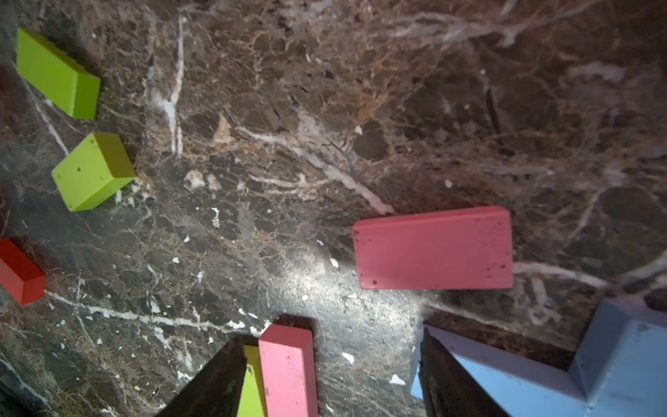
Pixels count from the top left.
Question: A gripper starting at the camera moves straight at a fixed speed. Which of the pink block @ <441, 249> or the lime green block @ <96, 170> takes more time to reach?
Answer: the lime green block

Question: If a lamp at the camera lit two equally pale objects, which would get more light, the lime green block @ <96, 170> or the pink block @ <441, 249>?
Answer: the pink block

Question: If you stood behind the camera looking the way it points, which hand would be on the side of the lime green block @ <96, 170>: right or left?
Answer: left

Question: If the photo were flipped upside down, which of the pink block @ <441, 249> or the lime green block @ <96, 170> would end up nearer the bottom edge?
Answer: the lime green block

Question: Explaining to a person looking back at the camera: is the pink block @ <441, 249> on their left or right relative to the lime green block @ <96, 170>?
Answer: left

